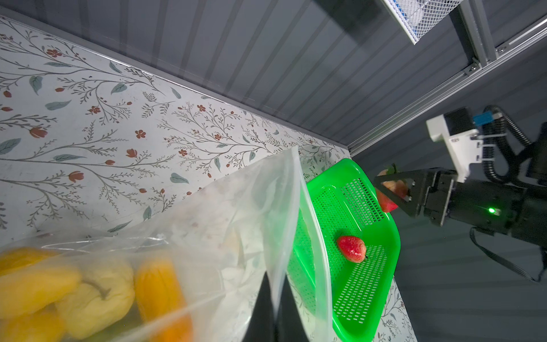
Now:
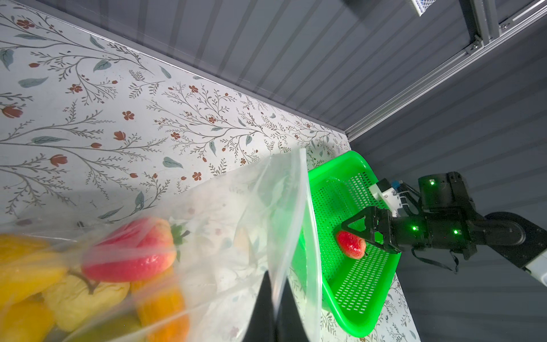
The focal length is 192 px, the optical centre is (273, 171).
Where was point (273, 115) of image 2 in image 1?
[277, 132]
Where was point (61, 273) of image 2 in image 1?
[73, 282]
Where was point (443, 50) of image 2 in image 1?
[442, 71]
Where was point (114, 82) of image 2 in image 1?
[129, 103]
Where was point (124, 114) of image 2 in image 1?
[136, 132]
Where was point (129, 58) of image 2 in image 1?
[143, 81]
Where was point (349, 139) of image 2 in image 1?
[352, 154]
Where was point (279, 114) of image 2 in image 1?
[282, 131]
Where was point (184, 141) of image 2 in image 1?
[190, 157]
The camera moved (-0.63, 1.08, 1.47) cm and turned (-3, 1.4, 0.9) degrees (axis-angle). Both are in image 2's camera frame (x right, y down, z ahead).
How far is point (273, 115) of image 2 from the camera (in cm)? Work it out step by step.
In image 1: (277, 132)
Lens distortion: small
With the camera's turn undone = (277, 132) rotated by (3, -1.4, -0.9) degrees = (272, 121)
Shift in y = 121 - 115 = 6 px, too small to triangulate
Estimated depth ≈ 55.4 cm
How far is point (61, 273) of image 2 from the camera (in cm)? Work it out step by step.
In image 1: (73, 282)
Lens distortion: small, but non-square pixels can throw off triangulation
Estimated depth ≈ 17.3 cm
